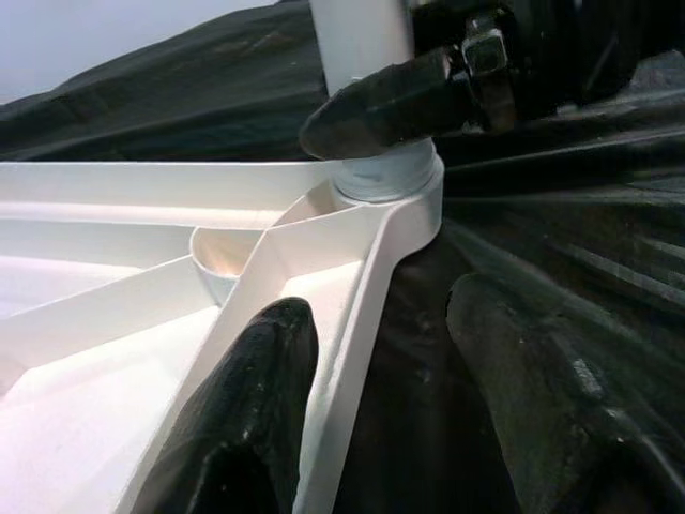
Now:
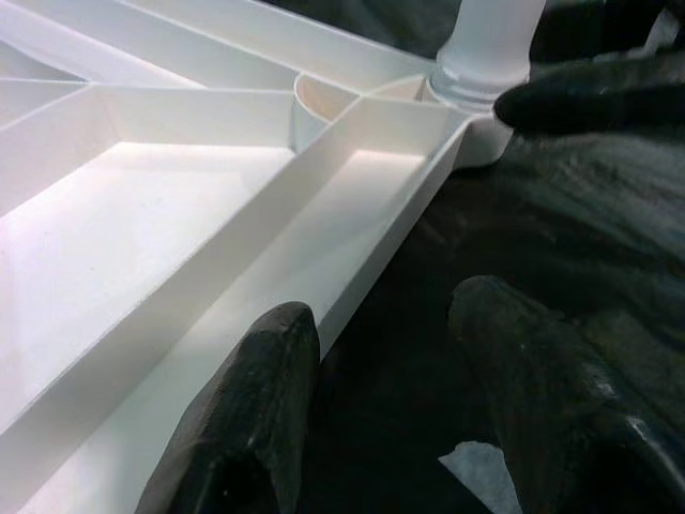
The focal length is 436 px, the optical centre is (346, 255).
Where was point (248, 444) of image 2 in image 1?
on the gripper
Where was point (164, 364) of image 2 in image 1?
out of view
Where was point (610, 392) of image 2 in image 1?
on the gripper
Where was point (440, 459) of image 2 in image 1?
out of view
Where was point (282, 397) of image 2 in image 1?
on the gripper
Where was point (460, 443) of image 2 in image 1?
out of view
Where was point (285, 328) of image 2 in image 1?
on the gripper
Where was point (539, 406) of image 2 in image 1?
on the gripper
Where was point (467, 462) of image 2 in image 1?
out of view
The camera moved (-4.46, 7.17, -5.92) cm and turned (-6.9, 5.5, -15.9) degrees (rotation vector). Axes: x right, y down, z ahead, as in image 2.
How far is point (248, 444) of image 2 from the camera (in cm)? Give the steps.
Same point in image 1: it moves with the camera, so can't triangulate
Depth ≈ 5.7 cm
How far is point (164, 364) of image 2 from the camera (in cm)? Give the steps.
Same point in image 1: out of view, so can't triangulate
Depth ≈ 12.7 cm
